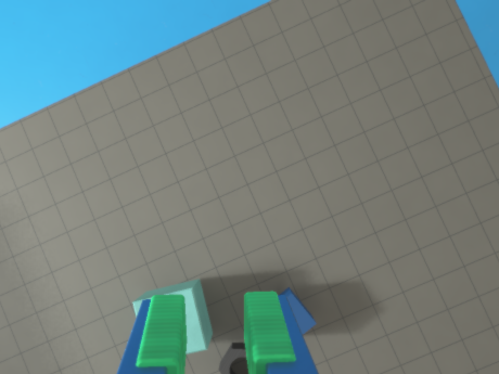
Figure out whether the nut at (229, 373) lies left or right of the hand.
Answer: right
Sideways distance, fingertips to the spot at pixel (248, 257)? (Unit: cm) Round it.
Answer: right by 4 cm
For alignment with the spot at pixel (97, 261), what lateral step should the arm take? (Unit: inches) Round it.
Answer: left by 4 in
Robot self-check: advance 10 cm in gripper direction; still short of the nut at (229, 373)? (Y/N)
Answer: Y
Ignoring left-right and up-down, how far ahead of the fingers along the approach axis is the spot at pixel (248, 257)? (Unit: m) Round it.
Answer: 0.29 m
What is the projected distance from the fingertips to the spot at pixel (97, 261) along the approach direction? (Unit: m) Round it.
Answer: 0.30 m
